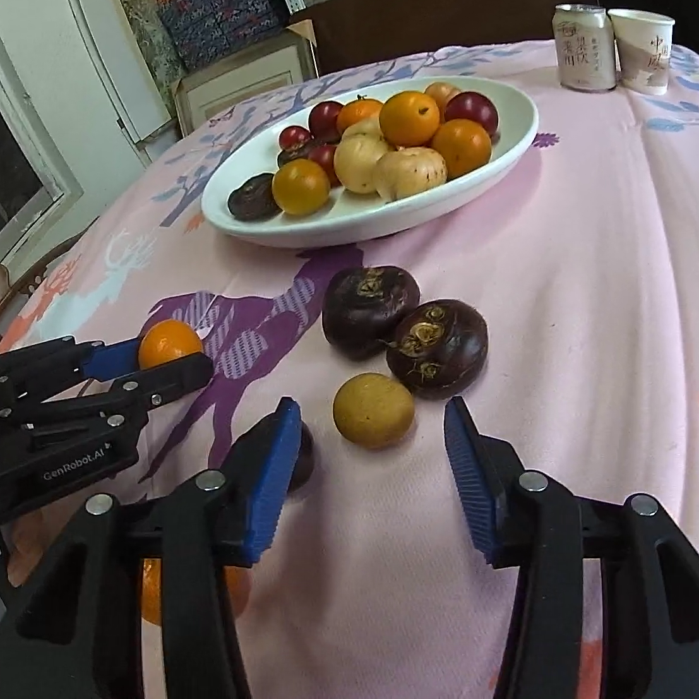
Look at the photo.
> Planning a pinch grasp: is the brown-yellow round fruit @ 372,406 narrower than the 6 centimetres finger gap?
yes
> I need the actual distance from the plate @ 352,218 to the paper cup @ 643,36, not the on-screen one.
34.5 centimetres
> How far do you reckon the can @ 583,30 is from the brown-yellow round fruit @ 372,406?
38.2 centimetres
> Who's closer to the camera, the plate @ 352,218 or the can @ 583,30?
the plate
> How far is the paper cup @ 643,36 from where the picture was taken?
23.0 centimetres
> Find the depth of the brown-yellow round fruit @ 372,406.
12.8 centimetres
